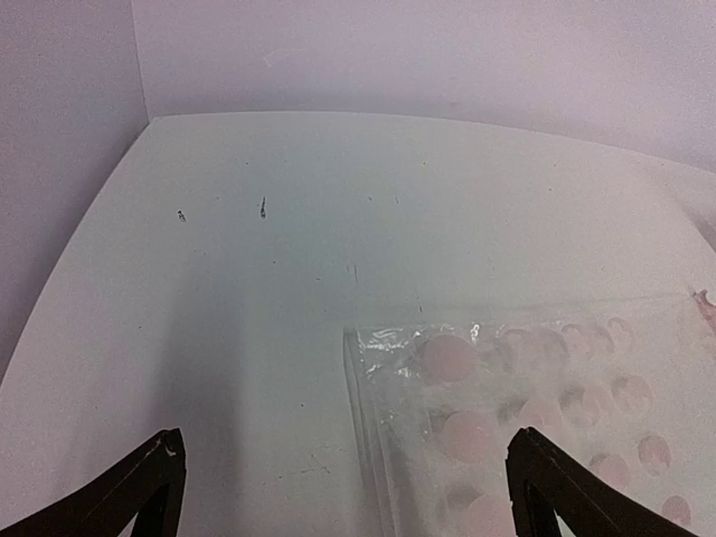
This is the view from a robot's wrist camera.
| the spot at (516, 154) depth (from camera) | 14.9 in |
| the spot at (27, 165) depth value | 8.0 in |
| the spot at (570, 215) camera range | 12.0 in |
